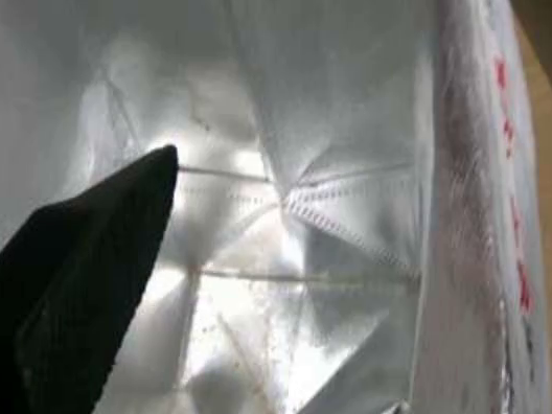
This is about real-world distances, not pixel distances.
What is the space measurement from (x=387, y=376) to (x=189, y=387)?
0.483ft

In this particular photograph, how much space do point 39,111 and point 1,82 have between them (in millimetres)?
24

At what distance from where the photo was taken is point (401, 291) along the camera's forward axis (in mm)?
376

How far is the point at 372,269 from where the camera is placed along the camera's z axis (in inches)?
14.99

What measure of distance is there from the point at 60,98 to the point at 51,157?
0.024 m

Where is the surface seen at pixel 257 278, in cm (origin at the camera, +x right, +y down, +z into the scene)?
(-1.3, 4.1, 40.8)

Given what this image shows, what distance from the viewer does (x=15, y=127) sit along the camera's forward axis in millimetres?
268

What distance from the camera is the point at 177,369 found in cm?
40.5

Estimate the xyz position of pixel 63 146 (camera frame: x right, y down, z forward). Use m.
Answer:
(-0.117, -0.026, 0.296)

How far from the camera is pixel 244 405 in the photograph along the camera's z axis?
1.240 ft

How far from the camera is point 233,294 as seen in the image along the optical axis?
0.412 meters

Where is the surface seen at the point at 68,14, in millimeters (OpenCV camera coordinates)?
(-111, -79, 283)

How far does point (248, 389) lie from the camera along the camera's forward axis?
0.382 meters

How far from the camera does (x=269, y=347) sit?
389 millimetres

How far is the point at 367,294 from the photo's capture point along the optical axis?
381 millimetres
